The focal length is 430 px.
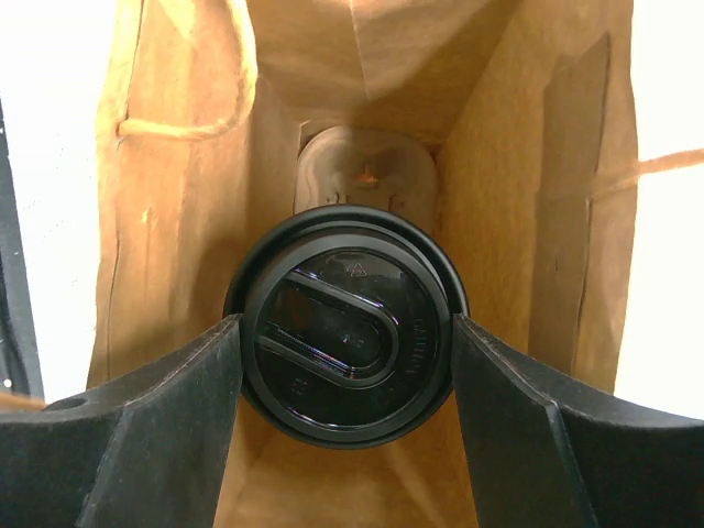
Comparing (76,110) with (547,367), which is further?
(76,110)

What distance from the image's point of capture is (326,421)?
0.15 meters

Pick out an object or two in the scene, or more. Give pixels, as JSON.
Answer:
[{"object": "paper bag", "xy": [506, 165]}]

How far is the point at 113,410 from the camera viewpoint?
0.07 m

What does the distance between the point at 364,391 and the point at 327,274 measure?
41mm

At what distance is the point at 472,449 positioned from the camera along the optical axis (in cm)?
11.9

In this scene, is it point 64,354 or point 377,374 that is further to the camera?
point 64,354

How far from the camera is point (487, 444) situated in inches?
4.13

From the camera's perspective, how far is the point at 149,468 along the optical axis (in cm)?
7.6

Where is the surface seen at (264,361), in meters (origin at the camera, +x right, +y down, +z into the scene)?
(-0.029, 0.031, 0.143)

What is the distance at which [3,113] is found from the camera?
26.8 cm

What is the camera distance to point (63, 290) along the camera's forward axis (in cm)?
28.2

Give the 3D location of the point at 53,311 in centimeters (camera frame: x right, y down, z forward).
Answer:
(-19.5, 2.8, 27.9)

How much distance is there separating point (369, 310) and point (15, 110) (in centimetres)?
27.9

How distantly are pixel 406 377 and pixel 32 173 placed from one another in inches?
10.89

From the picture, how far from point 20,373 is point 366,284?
0.26 meters

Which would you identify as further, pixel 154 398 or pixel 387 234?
pixel 387 234

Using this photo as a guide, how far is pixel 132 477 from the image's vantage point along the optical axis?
70 millimetres
